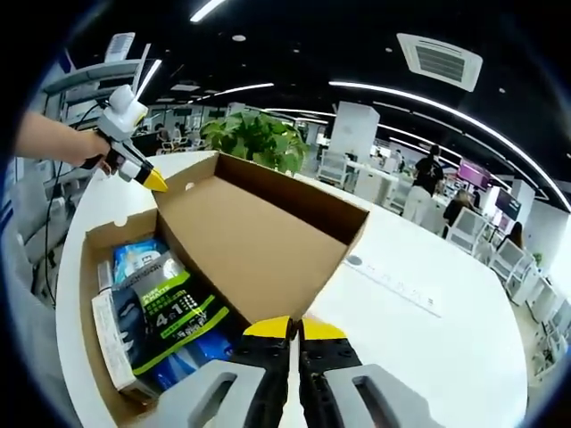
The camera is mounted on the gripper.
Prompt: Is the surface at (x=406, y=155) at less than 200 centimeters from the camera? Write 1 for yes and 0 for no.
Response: 0

